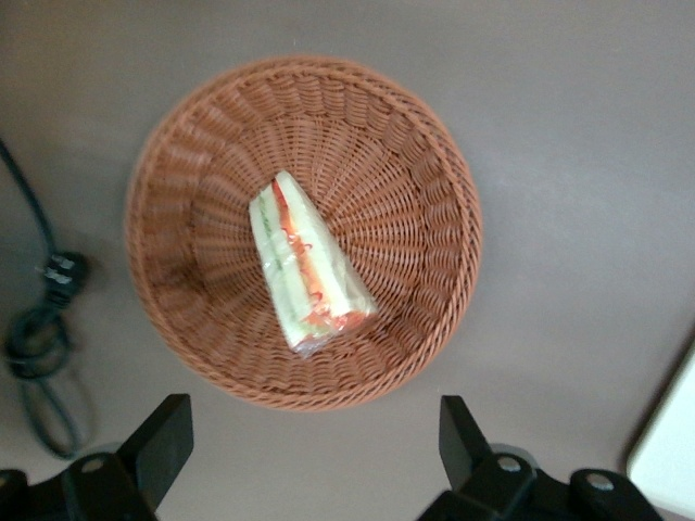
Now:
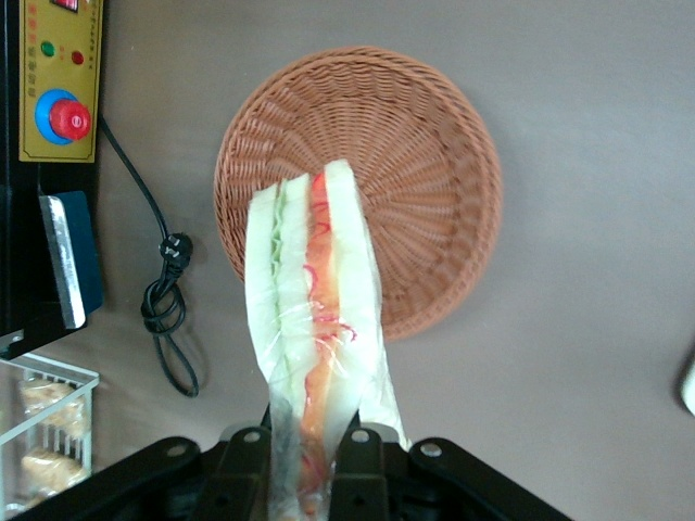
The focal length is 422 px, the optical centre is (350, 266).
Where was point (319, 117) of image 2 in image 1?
[274, 134]
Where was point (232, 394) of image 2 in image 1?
hidden
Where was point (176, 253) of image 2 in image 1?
[66, 279]
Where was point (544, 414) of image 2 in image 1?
hidden
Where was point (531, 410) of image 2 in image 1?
hidden
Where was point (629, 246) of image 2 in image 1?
[593, 317]
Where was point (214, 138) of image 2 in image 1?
[133, 139]
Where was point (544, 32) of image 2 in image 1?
[533, 81]
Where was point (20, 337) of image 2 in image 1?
out of view
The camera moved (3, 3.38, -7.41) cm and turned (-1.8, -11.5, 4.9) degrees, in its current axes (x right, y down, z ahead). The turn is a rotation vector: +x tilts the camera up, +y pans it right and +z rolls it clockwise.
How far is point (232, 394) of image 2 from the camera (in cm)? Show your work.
Match in image 1: hidden, so can't triangulate
Estimated depth ≈ 56.7 cm
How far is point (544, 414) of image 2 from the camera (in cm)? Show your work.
Match in image 1: hidden, so can't triangulate
Estimated depth ≈ 47.7 cm
